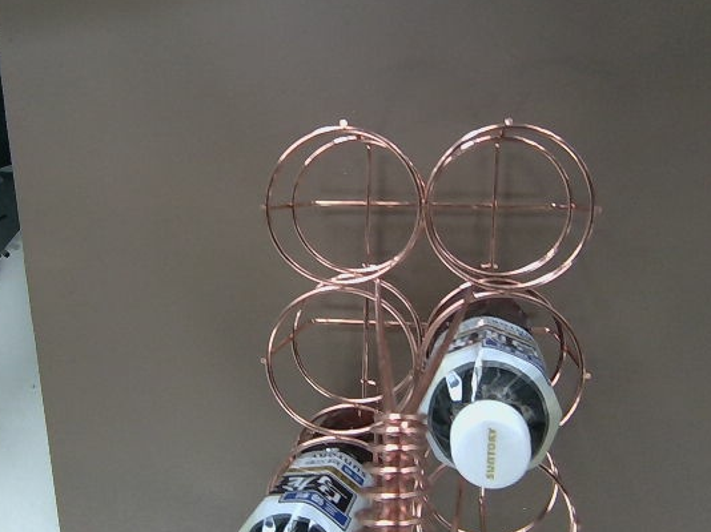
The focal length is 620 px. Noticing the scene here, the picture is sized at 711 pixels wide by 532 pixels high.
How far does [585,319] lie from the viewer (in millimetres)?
449

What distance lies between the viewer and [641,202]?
0.43m

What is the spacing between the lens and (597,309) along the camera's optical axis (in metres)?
0.45

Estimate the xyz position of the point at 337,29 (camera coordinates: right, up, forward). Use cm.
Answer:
(-1.3, 17.1, 44.9)

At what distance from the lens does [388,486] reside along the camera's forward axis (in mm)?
273

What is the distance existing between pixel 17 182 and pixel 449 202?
1.150ft

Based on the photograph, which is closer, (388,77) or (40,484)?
(388,77)

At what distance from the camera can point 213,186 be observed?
1.574ft

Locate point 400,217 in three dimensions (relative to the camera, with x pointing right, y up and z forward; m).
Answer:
(0.033, 0.036, 0.460)

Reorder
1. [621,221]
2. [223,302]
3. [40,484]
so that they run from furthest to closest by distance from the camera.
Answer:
1. [40,484]
2. [223,302]
3. [621,221]

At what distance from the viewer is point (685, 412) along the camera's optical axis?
1.462 feet

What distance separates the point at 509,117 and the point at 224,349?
0.28 meters

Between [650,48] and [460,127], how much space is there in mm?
133

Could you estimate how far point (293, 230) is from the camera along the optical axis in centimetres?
47.5

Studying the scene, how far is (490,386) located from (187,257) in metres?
0.29

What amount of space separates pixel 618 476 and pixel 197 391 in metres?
0.33

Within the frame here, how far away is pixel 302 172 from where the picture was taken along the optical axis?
0.46m

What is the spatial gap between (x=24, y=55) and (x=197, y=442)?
34.2 cm

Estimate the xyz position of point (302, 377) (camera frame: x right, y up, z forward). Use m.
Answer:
(-0.042, -0.088, 0.490)

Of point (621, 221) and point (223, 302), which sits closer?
point (621, 221)

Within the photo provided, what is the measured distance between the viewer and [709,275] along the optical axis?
43.1 centimetres

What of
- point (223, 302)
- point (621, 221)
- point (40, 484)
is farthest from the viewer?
point (40, 484)
